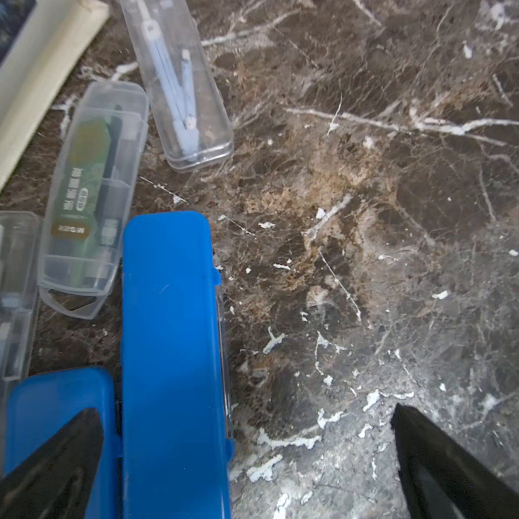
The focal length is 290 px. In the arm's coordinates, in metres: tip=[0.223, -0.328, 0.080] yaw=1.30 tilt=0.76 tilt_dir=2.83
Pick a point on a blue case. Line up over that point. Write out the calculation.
Blue case: at (178, 444)
Spot straight below the gripper: (241, 392)
Offset right in the image ~ -0.031 m
Offset up in the image ~ -0.020 m
Image right, in the arm's axes = (cos(yaw), sin(yaw)) = (cos(1.30), sin(1.30)) = (0.267, 0.964)
Image up, in the arm's axes = (-sin(yaw), cos(yaw)) = (-0.964, 0.267)
Move = offset right * image right + offset up * image up = -0.031 * (0.267, 0.964) + (-0.020) * (-0.964, 0.267) = (0.011, -0.035) m
New position = tip + move = (0.223, -0.328) + (0.011, -0.035) = (0.234, -0.363) m
Length of the move = sqrt(0.011**2 + (-0.035)**2) = 0.037 m
Lined up to begin with (within 0.02 m)? 0.037 >= 0.02, so no
